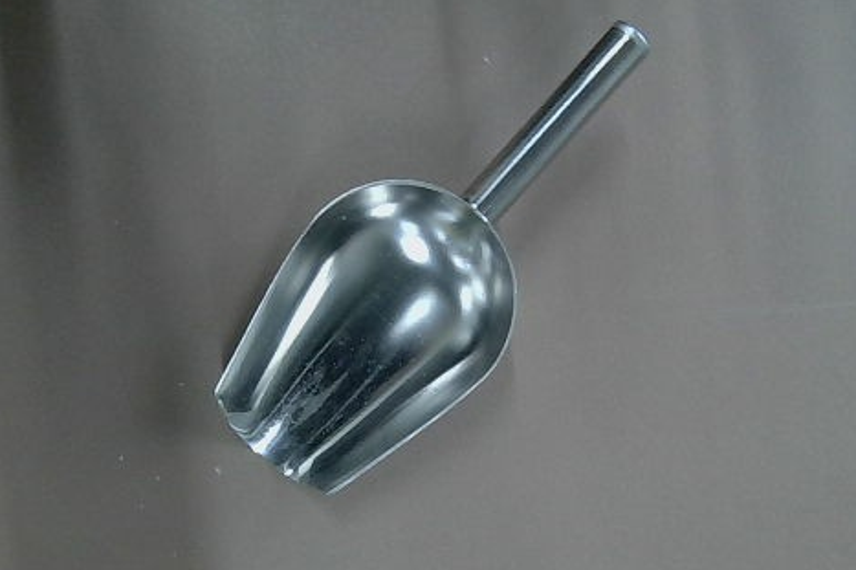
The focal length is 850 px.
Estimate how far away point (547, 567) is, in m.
0.407
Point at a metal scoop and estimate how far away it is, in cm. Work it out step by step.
Location: (380, 323)
Endpoints: (356, 188), (514, 284)
Apparent span = sqrt((514 - 356)**2 + (284 - 188)**2) = 185 px
True span ~ 7.8 cm
Depth = focal length * true span / apparent span = 850 * 7.8 / 185 = 35.8 cm
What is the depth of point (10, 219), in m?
0.380
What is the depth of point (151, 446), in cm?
39.1
